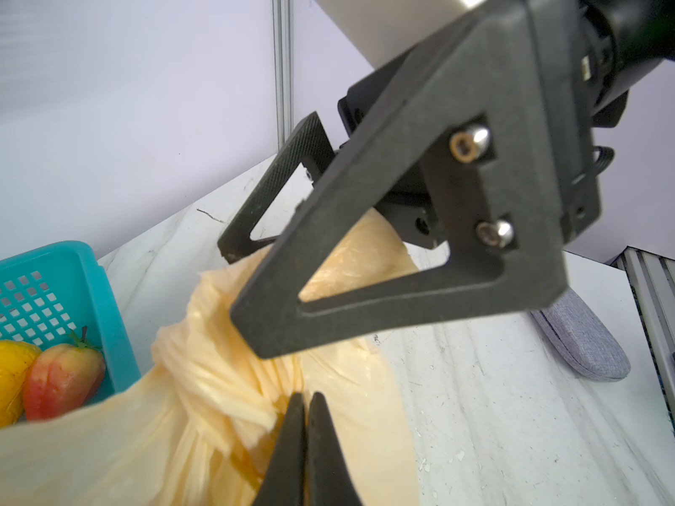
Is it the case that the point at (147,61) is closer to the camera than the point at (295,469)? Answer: No.
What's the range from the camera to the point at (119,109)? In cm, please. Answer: 38.0 cm.
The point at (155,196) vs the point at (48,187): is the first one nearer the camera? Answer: No.
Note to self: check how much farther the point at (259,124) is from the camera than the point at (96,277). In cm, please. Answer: 39.9 cm.
